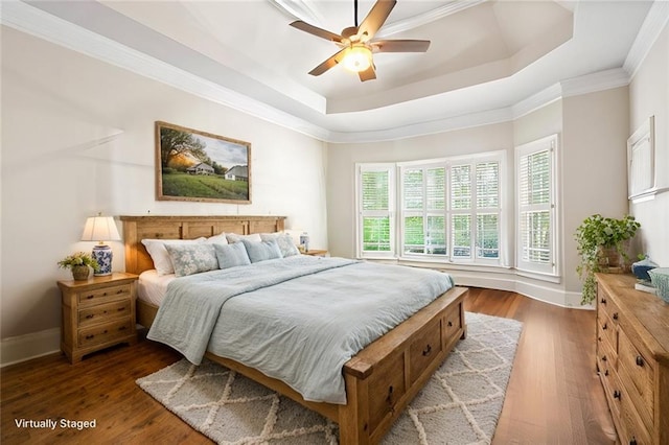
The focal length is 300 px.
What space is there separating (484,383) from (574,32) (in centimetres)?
326

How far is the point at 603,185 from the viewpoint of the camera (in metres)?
3.68

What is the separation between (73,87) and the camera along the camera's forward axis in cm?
278

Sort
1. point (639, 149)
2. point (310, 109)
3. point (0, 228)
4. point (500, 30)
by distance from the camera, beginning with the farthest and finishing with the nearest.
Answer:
point (310, 109) → point (500, 30) → point (639, 149) → point (0, 228)

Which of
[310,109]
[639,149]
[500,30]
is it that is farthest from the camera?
[310,109]

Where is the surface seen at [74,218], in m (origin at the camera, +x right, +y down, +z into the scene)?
(-2.40, -0.03, 2.80)

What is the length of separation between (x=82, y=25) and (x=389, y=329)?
12.0 ft

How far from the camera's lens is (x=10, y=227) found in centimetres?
246

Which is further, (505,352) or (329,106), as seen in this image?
(329,106)

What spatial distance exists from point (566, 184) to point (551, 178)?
24 centimetres

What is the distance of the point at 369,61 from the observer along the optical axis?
2.68 m

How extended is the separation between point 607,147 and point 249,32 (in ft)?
14.5

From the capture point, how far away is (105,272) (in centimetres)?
287

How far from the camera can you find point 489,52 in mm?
3773

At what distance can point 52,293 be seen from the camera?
268 cm

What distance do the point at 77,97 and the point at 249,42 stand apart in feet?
5.94

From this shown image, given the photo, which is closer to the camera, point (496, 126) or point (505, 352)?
point (505, 352)

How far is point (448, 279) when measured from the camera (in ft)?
9.98

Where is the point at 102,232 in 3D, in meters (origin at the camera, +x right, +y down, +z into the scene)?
(-2.07, 0.09, 2.72)

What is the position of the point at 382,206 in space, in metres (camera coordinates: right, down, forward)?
(0.92, -0.31, 5.86)

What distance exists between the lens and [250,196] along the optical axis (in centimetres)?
442

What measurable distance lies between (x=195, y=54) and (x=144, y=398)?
314 cm
